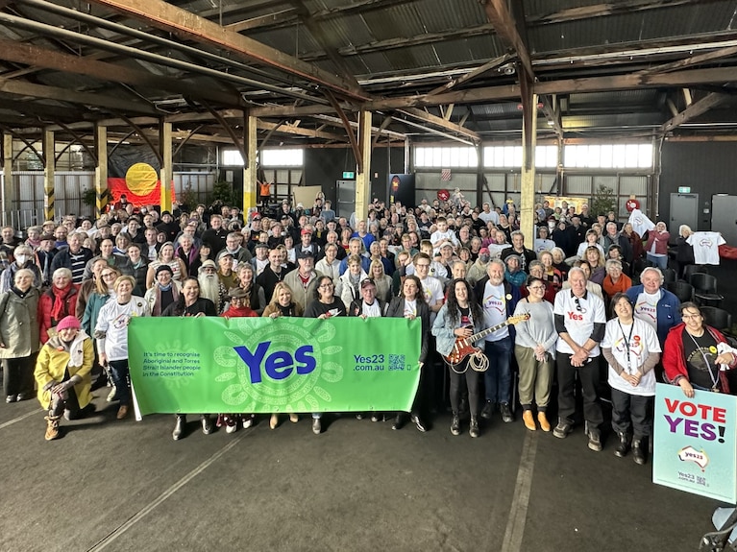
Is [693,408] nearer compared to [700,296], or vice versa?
[693,408]

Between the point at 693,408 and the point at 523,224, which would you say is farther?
the point at 523,224

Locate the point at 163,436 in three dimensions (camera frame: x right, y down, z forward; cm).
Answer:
(-202, 158, 482)

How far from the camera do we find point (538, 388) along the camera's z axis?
16.5 ft

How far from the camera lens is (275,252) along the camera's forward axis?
614cm

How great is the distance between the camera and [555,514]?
372 cm

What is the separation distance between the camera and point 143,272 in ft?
22.2

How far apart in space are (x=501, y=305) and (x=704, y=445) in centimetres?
205

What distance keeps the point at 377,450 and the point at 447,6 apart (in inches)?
270

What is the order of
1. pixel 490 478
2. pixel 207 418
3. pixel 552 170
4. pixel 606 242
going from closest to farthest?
pixel 490 478 < pixel 207 418 < pixel 606 242 < pixel 552 170

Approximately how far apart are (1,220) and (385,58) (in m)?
19.7

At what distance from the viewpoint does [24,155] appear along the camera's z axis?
26330mm

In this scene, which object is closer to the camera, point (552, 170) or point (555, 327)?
point (555, 327)

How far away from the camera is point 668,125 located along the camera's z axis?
16.7m

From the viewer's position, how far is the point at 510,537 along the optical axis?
3.48 m

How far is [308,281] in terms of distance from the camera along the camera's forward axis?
5.77 meters

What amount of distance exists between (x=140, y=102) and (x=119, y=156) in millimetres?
13894

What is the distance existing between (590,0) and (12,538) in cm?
911

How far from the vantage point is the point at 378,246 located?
6.96 m

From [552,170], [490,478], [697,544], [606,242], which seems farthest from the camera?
[552,170]

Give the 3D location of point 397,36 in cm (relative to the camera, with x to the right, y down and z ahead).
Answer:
(52, -432, 882)

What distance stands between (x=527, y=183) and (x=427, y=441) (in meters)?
6.90

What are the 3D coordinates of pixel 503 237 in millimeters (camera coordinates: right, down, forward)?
(2468, -699, 8942)
